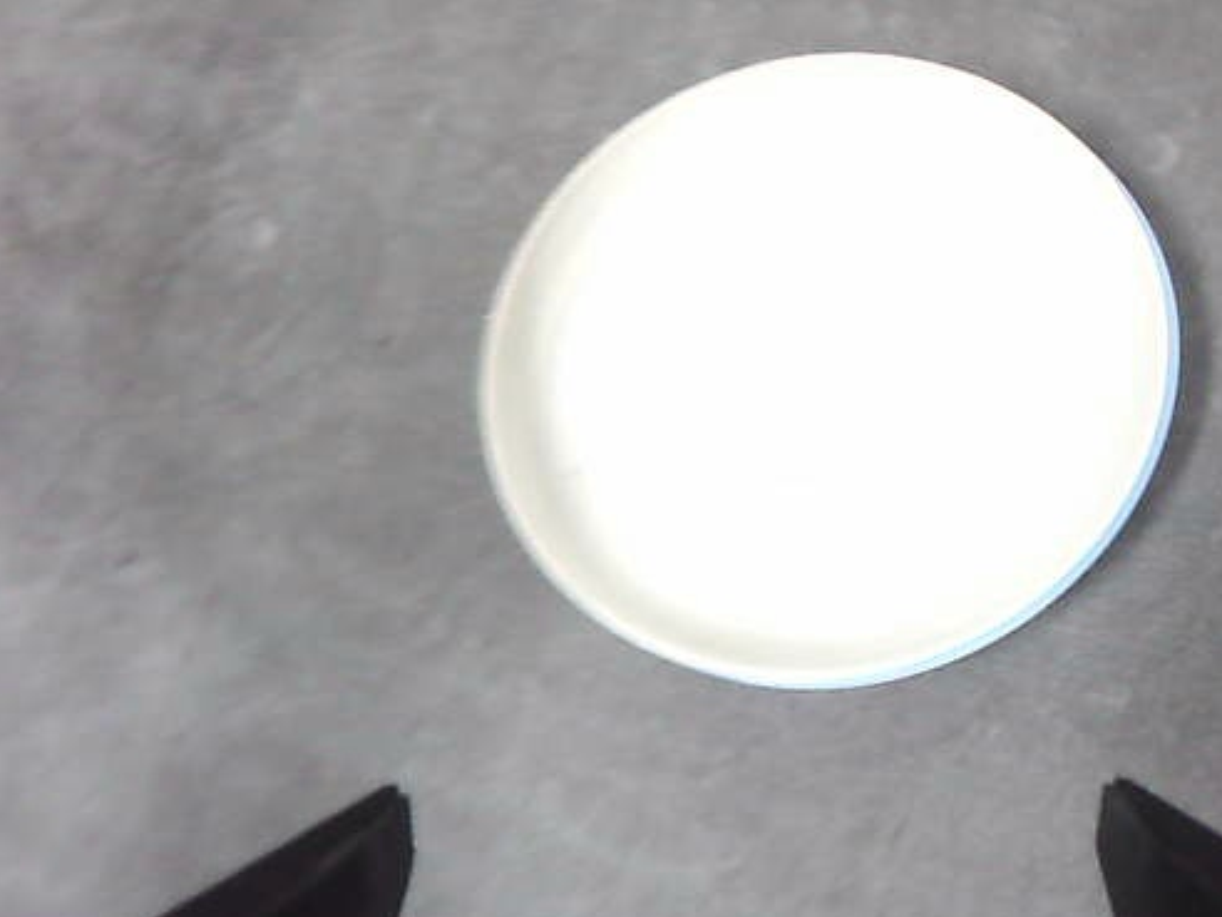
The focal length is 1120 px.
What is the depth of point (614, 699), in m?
0.349
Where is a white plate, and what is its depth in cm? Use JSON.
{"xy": [833, 364], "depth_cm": 36.0}
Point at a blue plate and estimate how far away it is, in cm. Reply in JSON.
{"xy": [1158, 393], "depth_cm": 31.5}
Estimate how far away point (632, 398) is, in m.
0.371
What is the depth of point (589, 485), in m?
0.359
